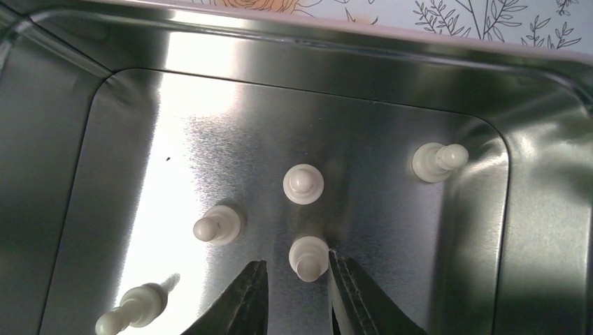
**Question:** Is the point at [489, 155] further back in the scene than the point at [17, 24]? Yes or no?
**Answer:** yes

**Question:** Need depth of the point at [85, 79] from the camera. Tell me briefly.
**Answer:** Around 12.4 cm.

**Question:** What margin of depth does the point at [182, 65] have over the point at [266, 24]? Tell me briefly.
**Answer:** Estimated 4.2 cm.

